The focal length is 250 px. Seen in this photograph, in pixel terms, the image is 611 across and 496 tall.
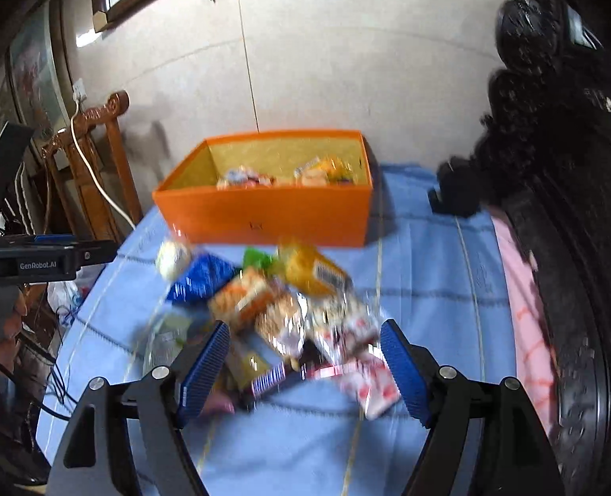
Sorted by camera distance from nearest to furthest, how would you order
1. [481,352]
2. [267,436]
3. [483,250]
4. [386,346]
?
[386,346]
[267,436]
[481,352]
[483,250]

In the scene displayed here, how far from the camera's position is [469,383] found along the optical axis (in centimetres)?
6.2

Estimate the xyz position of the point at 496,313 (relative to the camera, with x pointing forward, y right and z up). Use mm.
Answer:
(268, 278, -92)

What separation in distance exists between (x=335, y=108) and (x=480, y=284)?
407mm

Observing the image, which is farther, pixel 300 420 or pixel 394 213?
pixel 394 213

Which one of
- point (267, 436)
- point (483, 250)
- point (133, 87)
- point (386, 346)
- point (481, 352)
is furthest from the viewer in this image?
point (133, 87)

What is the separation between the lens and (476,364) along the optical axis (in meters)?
0.227

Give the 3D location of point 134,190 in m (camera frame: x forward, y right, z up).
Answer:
(0.493, -0.428, 0.150)

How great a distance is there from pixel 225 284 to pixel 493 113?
492mm

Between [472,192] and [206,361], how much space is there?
47.6cm

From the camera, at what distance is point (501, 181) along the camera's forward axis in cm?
33.6

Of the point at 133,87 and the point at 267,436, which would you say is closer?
the point at 267,436

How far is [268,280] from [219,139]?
0.364 meters

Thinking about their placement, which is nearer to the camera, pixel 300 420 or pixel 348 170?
pixel 300 420

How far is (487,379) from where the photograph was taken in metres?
0.209

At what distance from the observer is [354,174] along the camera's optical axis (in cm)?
48.5

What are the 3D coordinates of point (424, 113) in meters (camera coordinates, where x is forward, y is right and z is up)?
(0.378, 0.226, 0.260)

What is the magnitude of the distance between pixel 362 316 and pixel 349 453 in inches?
6.02

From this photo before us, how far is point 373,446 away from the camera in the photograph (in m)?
0.184

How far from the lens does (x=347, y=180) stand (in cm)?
42.0

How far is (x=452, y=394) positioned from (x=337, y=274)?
24.5 centimetres

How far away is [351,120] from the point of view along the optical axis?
0.435m

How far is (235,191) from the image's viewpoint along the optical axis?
314 millimetres
